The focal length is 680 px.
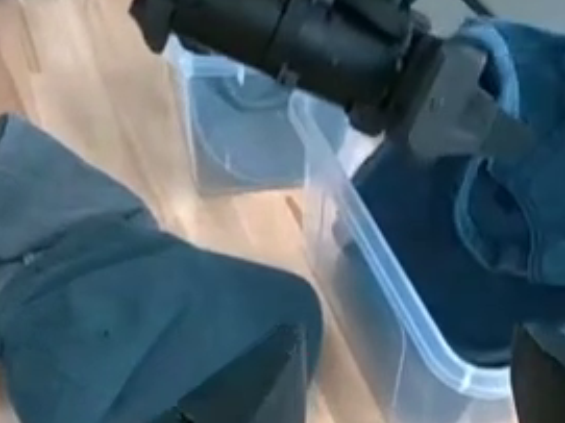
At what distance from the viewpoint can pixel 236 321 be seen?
0.42 metres

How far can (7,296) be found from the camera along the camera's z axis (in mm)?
423

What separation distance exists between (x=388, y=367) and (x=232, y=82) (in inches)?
9.24

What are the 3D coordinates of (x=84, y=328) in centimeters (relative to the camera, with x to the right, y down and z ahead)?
(-10.9, 6.5, 38.6)

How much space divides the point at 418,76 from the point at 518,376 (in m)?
0.24

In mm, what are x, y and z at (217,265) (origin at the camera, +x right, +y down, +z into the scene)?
(-41, 36, 447)

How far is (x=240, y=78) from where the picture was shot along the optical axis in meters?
0.50

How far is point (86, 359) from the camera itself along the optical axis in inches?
14.86

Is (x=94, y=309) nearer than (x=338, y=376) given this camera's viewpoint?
Yes

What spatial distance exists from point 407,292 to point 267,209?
26.3 cm

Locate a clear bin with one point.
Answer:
(449, 357)

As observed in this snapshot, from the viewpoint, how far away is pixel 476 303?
0.42 metres

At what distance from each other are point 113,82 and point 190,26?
14.58 inches

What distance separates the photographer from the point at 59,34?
0.74 meters

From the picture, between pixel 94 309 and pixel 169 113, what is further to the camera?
pixel 169 113

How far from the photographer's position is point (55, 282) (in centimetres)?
41.1

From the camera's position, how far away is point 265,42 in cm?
34.5

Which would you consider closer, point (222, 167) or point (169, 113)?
point (222, 167)
